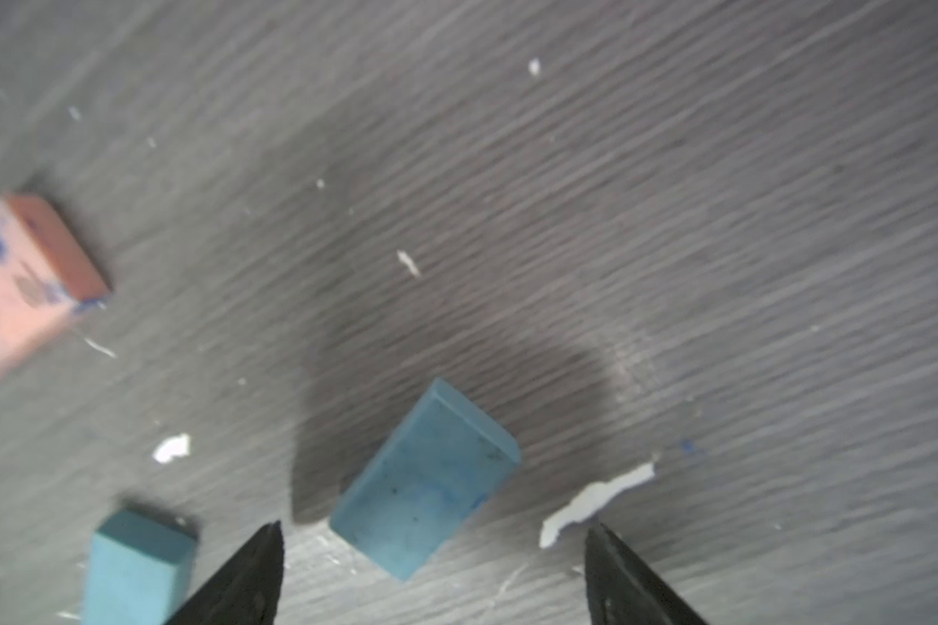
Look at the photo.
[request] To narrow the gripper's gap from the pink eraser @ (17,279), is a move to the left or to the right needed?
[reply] left
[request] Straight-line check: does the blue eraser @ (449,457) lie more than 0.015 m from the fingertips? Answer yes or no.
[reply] Yes
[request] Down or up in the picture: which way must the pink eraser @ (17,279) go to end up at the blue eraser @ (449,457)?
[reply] down
